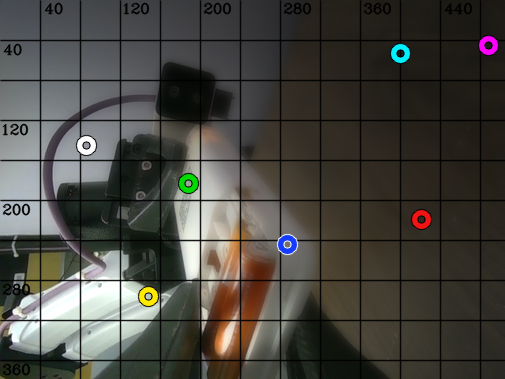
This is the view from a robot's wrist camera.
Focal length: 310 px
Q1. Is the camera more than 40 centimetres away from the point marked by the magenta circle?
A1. no

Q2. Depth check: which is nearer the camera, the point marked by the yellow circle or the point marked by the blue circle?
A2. the point marked by the blue circle

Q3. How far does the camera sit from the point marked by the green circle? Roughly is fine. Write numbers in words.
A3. fourteen centimetres

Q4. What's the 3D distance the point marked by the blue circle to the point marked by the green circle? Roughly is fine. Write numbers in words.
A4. eight centimetres

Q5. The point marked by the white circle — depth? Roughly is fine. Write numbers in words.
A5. fifty-eight centimetres

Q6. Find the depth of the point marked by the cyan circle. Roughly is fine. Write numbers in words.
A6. thirty centimetres

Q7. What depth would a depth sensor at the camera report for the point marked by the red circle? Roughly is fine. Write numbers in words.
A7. twenty-seven centimetres

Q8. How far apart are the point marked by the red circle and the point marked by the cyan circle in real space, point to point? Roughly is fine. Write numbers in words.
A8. sixteen centimetres

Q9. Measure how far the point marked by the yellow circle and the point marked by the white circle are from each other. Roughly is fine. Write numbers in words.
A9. thirty-six centimetres

